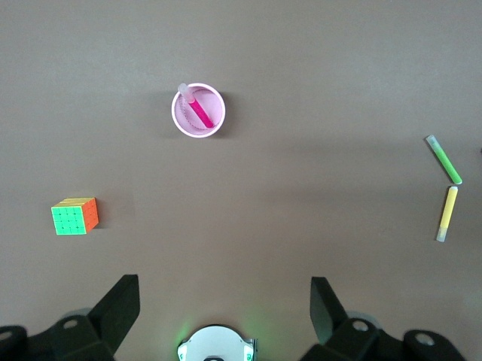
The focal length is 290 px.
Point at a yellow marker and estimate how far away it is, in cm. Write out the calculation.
Location: (453, 191)
Edges: (440, 240), (454, 186)
Span in the image = sqrt((454 - 440)^2 + (240 - 186)^2) = 56 px
Actual span ≈ 13.2 cm
Distance from the camera = focal length * actual span / span in the image = 290 * 13.2 / 56 = 68.4 cm
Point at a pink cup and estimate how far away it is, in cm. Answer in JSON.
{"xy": [193, 129], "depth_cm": 54.6}
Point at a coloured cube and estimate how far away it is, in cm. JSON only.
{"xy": [74, 214], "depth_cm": 56.7}
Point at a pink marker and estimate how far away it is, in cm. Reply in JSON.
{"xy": [183, 88], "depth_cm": 46.5}
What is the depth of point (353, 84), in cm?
58.2
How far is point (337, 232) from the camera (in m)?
0.665
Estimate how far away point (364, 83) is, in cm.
58.2
